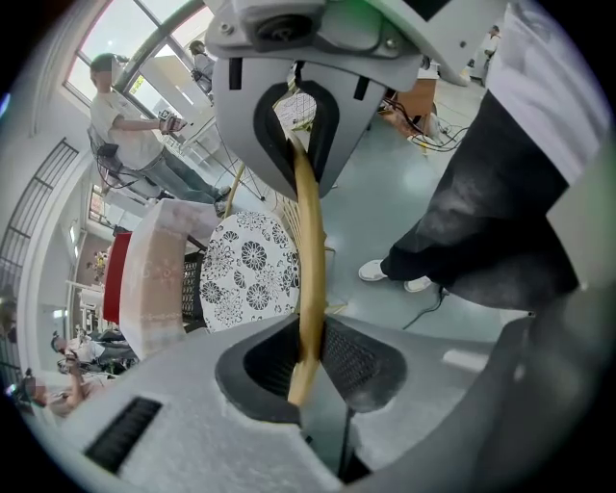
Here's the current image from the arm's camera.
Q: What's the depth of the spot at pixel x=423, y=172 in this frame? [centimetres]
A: Roughly 78.2 centimetres.
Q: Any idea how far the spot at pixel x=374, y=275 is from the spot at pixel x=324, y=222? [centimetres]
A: 42.9 centimetres or so.
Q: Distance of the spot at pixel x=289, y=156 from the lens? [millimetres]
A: The depth is 99 millimetres.
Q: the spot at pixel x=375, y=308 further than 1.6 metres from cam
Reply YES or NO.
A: NO
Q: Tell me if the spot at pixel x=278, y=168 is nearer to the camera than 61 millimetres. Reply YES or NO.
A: NO
